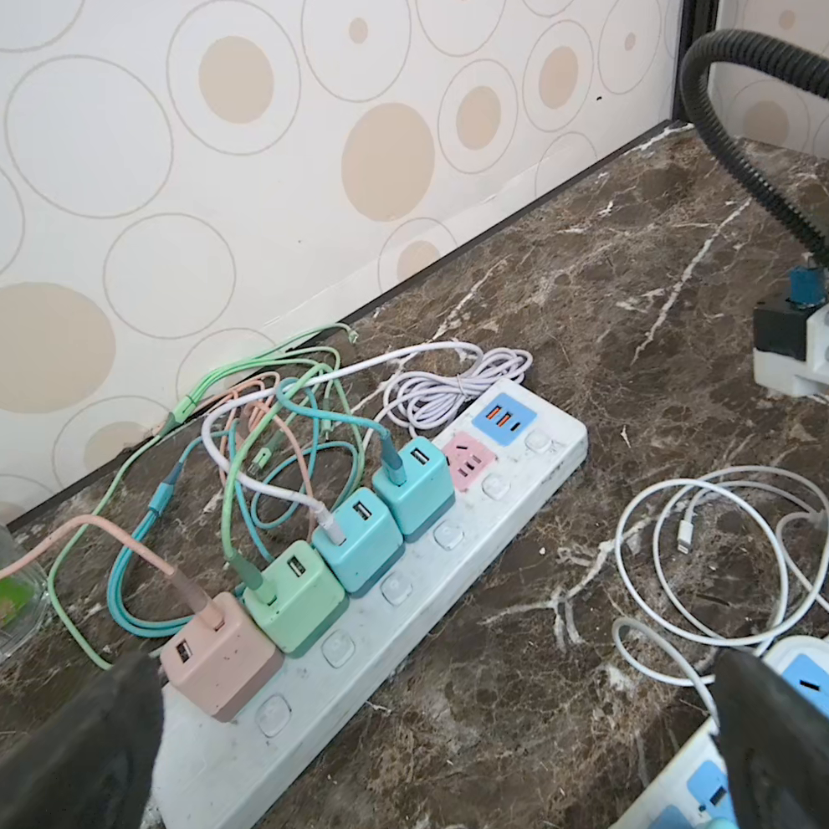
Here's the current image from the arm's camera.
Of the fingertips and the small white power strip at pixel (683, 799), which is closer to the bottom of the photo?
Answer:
The small white power strip at pixel (683, 799) is closer to the bottom edge than the fingertips.
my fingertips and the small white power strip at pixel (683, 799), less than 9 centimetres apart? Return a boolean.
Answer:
False
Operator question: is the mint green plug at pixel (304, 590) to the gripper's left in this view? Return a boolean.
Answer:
True
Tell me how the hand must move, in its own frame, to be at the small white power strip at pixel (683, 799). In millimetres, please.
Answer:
Go 101 millimetres right, 168 millimetres down and 69 millimetres forward.
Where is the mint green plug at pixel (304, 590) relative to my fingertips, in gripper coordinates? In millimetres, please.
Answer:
The fingertips will meet the mint green plug at pixel (304, 590) after a gripper-frame move of 68 millimetres left, 133 millimetres down and 140 millimetres forward.
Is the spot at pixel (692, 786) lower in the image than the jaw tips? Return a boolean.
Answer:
True.
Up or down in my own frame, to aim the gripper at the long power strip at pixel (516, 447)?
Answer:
For pointing at the long power strip at pixel (516, 447), the required vertical shift in the end effector's frame is down.
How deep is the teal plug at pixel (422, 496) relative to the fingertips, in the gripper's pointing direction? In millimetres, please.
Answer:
Close to 189 millimetres.
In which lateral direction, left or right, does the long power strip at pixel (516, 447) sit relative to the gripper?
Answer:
Going by the photo, right.
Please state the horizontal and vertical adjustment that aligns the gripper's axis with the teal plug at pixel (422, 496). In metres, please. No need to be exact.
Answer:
In the gripper's own frame, pointing the fingers straight at the teal plug at pixel (422, 496) calls for a shift of 0.01 metres left and 0.12 metres down.
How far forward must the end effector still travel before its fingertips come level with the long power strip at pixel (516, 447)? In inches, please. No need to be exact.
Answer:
About 10 inches, forward only.
